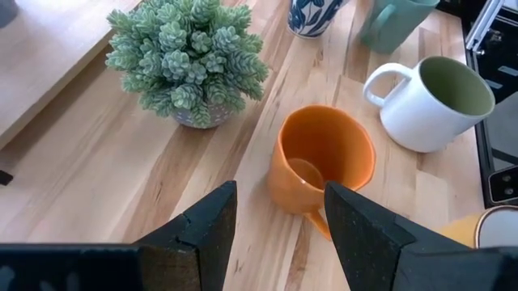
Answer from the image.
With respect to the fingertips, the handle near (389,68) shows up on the right side of the frame.
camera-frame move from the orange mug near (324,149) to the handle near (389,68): 0.088 meters to the right, 0.099 meters up and 0.033 meters forward
